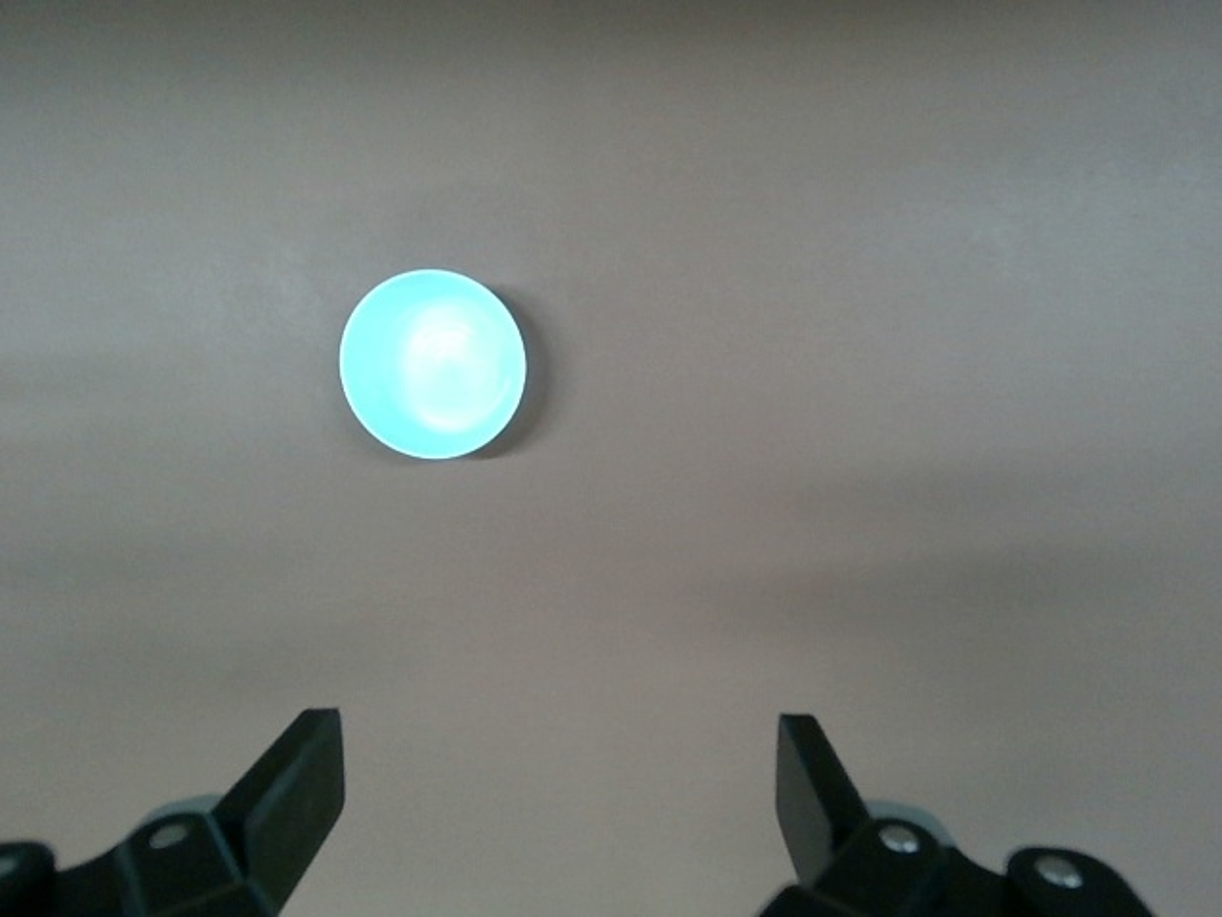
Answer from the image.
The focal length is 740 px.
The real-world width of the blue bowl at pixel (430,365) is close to 12 cm.
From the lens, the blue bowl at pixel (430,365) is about 51 cm away.
